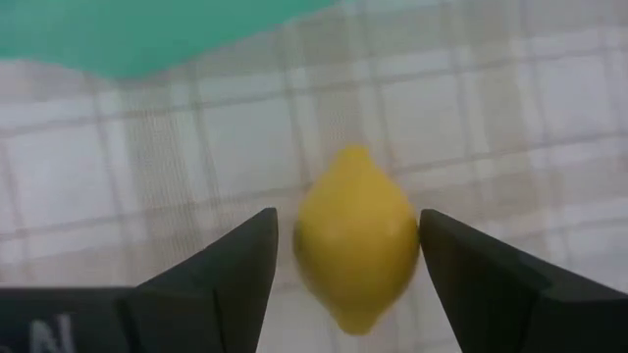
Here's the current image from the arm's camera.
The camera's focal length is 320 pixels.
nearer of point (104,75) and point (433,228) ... point (433,228)
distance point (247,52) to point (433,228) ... 9.5cm
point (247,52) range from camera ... 12.7cm
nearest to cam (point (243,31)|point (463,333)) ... point (463,333)
